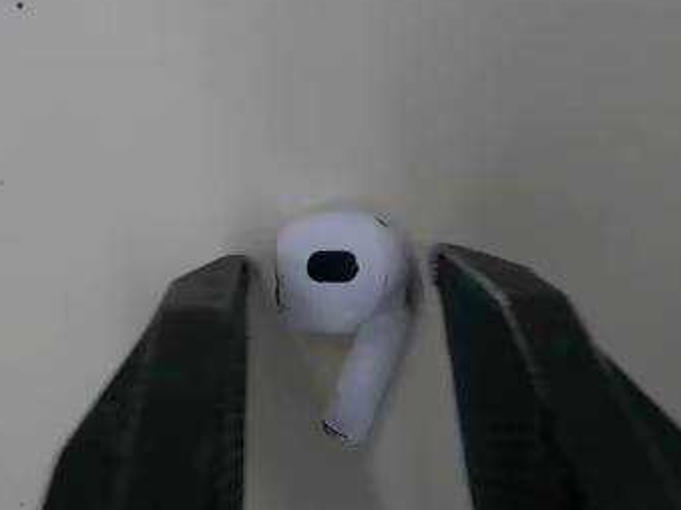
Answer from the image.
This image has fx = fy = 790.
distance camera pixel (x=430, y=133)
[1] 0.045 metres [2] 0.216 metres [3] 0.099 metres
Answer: [3] 0.099 metres
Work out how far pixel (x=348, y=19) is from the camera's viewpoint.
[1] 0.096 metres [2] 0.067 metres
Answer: [1] 0.096 metres
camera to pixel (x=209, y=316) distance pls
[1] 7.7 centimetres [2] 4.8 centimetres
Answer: [1] 7.7 centimetres
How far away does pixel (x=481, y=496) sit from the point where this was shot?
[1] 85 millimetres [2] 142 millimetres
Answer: [1] 85 millimetres
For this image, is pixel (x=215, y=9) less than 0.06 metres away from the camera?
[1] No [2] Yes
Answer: [1] No
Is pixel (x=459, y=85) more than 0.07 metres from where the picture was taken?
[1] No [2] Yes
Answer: [2] Yes
